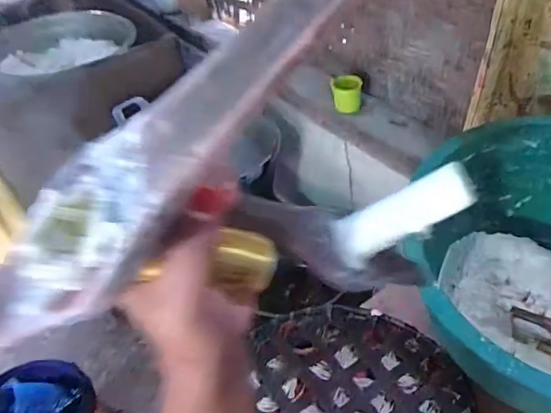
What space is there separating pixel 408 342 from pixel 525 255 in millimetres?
206

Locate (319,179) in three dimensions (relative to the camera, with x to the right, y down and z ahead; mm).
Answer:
(142, -79, 1457)

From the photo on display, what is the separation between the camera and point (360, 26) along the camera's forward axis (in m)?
1.256

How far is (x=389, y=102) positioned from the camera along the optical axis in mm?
1272

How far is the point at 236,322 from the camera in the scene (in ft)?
0.898

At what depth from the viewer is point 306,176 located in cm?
148.2

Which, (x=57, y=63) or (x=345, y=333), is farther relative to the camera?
(x=57, y=63)

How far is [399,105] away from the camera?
1.247m

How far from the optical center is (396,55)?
1.189 metres

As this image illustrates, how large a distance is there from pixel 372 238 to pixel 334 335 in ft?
1.145

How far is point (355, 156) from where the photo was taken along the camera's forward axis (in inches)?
53.42

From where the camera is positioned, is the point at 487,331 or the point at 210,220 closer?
the point at 210,220

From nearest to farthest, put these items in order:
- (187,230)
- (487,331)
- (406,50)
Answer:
(187,230), (487,331), (406,50)

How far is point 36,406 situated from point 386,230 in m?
1.404

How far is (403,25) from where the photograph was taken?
1119 millimetres

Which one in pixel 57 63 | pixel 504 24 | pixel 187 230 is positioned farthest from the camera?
pixel 57 63

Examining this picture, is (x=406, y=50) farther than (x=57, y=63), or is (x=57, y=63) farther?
(x=57, y=63)

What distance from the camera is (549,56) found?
2.338 ft

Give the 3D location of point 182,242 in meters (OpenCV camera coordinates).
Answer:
(-0.036, 0.016, 0.211)

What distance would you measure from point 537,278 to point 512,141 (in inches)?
8.87

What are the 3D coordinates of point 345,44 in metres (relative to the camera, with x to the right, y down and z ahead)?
(0.204, -0.440, 1.350)

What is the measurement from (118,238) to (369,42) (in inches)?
47.19

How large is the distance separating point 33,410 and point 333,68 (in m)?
1.248
